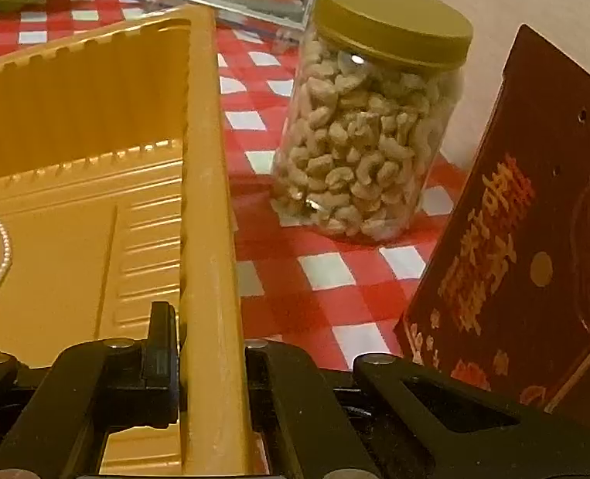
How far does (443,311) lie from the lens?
25.4 cm

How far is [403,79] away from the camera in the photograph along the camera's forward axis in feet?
0.973

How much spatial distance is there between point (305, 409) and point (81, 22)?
21.55 inches

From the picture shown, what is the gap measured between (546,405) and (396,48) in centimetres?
18.7

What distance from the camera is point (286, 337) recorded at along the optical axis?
0.935ft

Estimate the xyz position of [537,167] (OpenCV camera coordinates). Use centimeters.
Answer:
(8.8, -2.3, 19.4)

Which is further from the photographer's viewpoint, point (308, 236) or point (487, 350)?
point (308, 236)

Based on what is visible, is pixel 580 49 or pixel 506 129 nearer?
pixel 506 129

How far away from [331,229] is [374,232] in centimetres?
2.7

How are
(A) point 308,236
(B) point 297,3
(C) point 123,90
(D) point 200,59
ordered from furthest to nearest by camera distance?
(B) point 297,3
(A) point 308,236
(C) point 123,90
(D) point 200,59

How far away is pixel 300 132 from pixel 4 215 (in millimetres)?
173

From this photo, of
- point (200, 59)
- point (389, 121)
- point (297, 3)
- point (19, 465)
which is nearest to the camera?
point (19, 465)

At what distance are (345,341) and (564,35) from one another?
24.4 cm

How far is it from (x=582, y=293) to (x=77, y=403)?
0.157 metres

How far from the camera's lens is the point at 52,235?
233 millimetres

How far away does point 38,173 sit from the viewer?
27.2 cm

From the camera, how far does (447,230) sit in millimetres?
257

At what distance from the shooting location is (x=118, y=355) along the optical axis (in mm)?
93

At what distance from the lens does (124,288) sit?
0.678ft

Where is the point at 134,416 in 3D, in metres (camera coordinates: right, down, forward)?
(-0.025, 0.029, 0.089)

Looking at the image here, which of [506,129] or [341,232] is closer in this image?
[506,129]

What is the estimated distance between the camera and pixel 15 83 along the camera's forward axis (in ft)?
0.819

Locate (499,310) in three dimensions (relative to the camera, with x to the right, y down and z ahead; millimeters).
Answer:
(79, 28, 213)
